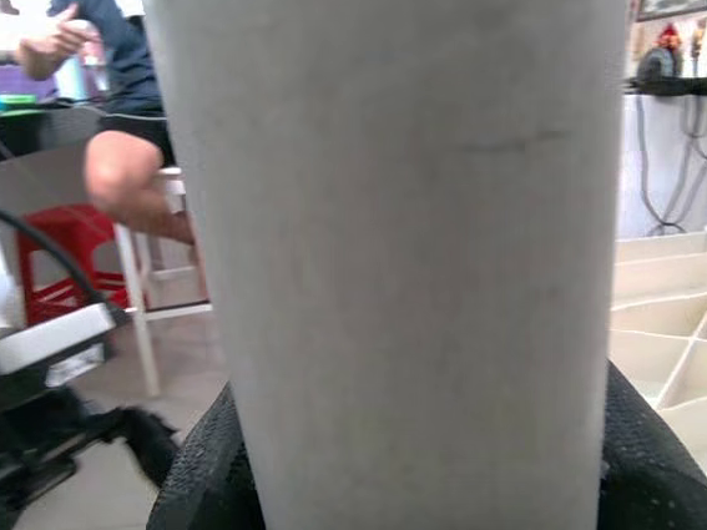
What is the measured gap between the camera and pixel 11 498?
0.809 feet

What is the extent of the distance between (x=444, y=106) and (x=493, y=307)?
0.021m

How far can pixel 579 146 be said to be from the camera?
0.168ft

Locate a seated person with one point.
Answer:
(104, 109)

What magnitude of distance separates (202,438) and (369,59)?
52 millimetres

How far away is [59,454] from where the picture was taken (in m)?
0.258

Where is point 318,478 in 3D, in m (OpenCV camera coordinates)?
(-0.004, 0.024, 0.057)

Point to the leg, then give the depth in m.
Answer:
(390,271), 0.054 m

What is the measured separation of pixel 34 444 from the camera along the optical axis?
25.0 centimetres

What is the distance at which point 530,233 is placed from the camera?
0.173 ft

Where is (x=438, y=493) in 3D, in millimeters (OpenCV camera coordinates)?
(9, 25, 55)

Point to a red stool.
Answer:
(81, 231)

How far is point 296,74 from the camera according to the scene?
0.049 metres

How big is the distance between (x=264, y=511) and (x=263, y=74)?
51 mm

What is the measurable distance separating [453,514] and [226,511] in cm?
2.6

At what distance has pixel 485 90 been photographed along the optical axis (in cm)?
4.8

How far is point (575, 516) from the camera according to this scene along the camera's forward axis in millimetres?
59
